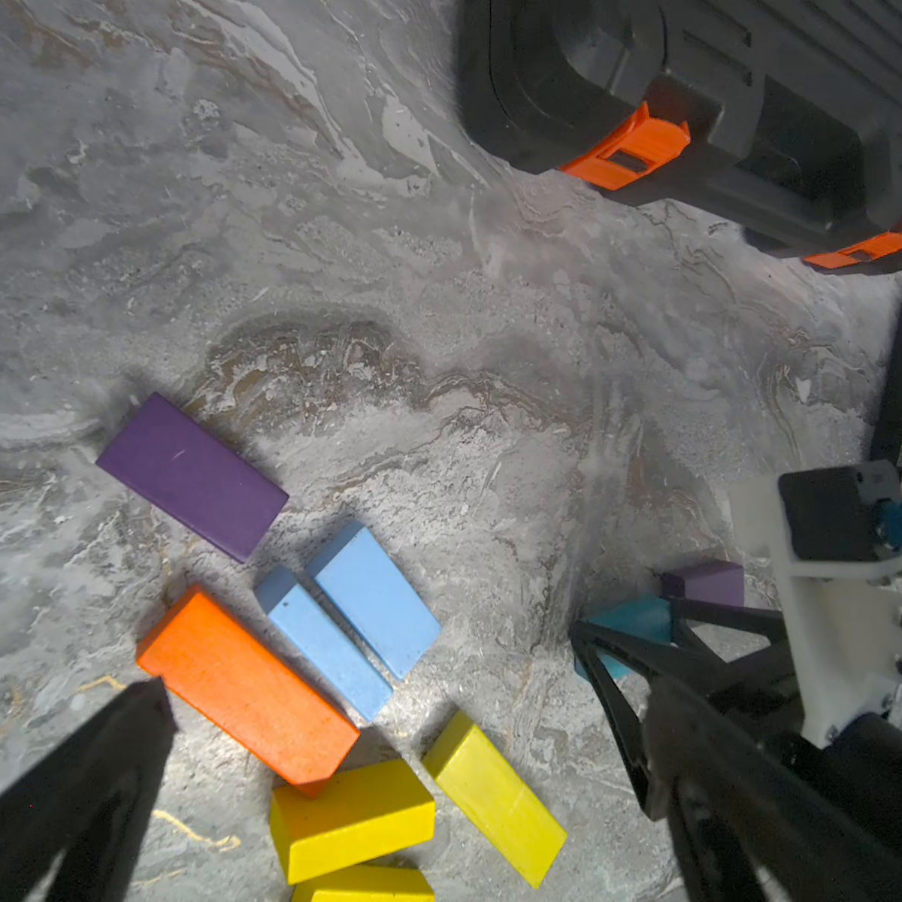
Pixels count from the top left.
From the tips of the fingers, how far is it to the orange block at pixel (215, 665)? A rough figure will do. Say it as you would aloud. eleven centimetres
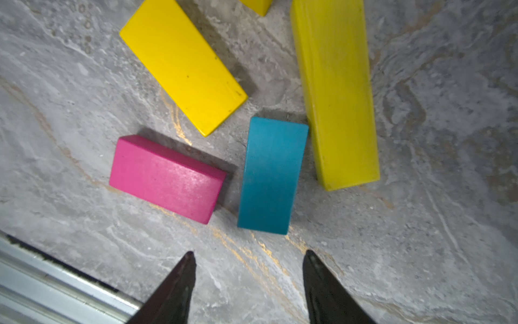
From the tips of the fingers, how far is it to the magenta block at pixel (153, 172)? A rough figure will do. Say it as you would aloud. seven centimetres
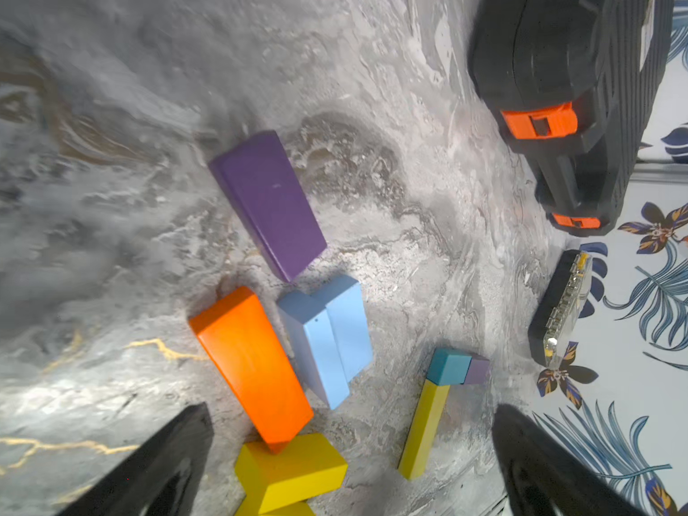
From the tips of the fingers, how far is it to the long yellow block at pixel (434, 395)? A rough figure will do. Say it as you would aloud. twenty-two centimetres
